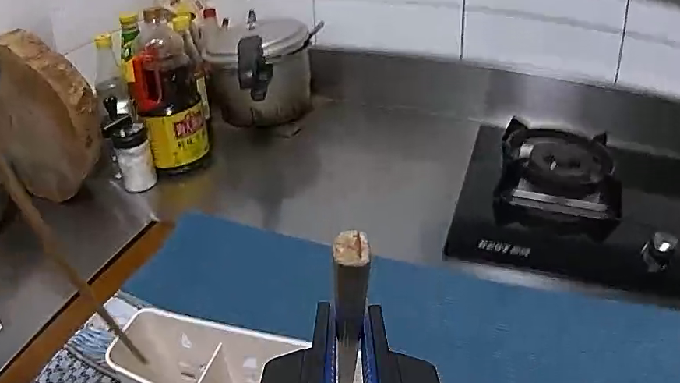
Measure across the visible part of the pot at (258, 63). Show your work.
Physical span ~ 22.3 cm
Opposite edges: (248, 127), (263, 19)
Span in the image = sqrt((263 - 248)**2 + (127 - 19)**2) = 109 px
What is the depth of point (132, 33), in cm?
81.3
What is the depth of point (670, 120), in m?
0.796
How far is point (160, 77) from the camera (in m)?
0.742
